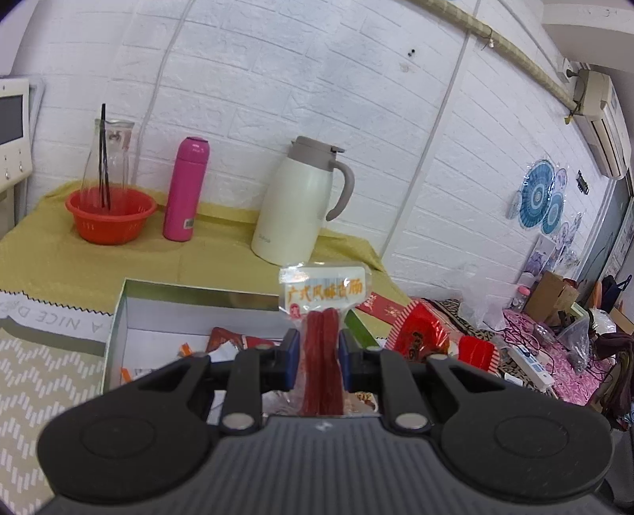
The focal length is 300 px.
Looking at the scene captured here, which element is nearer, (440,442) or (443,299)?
(440,442)

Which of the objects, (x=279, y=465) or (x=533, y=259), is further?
(x=533, y=259)

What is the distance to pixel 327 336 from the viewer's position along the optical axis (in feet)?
0.500

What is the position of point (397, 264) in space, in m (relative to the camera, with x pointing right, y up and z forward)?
(0.212, -0.002, 0.867)

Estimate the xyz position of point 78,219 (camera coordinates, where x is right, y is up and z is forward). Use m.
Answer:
(-0.410, 0.073, 0.354)

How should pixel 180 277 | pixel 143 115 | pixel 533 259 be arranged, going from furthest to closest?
pixel 533 259 → pixel 143 115 → pixel 180 277

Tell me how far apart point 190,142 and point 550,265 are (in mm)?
1702

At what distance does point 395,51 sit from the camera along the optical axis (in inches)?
22.03

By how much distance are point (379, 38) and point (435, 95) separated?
0.217m

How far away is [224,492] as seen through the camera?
3.8 centimetres

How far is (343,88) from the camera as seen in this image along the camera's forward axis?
57.4 centimetres

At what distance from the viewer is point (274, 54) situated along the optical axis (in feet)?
1.603

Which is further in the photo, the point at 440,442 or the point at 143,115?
the point at 143,115

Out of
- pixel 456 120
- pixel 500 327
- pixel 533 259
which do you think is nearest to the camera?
pixel 456 120

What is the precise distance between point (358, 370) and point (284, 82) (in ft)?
1.982

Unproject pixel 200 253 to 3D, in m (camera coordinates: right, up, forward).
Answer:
(-0.233, 0.019, 0.513)

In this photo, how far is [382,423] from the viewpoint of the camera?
6.0 cm

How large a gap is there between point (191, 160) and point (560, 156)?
141.0 cm

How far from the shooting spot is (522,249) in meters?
1.115

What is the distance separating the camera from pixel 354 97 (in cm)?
59.3

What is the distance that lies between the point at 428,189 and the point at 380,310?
0.412 metres

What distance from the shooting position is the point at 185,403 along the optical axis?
0.061 metres

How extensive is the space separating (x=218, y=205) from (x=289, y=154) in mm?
191
